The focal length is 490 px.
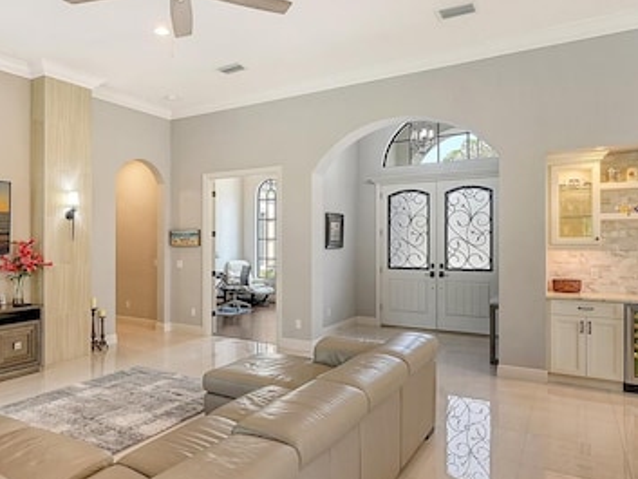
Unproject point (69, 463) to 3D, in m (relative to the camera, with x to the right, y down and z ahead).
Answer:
(-1.10, 0.98, 2.00)

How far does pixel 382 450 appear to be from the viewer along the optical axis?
264 centimetres

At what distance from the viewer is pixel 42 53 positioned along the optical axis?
486cm

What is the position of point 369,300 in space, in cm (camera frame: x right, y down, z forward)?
(80, 104, 845)

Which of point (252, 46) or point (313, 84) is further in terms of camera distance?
point (313, 84)

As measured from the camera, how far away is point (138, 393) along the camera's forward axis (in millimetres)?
4306

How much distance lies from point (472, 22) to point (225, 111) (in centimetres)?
356

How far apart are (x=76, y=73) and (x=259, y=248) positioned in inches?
260

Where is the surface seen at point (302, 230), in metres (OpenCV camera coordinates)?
(-0.25, -0.12, 6.42)

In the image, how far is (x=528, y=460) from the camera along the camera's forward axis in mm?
3404

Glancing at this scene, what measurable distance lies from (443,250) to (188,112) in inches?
177

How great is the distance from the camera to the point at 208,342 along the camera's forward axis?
658 cm

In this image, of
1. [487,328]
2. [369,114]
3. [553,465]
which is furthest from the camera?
[487,328]

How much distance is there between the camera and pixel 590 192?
212 inches

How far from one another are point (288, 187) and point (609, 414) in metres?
4.12

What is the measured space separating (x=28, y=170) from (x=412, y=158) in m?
5.71

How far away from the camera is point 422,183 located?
26.4ft

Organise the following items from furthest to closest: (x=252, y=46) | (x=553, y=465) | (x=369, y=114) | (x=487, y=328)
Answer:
1. (x=487, y=328)
2. (x=369, y=114)
3. (x=252, y=46)
4. (x=553, y=465)

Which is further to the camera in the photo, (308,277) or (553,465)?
(308,277)

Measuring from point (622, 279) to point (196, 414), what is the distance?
4528mm

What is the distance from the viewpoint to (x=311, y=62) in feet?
18.2

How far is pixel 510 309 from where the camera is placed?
17.5 feet
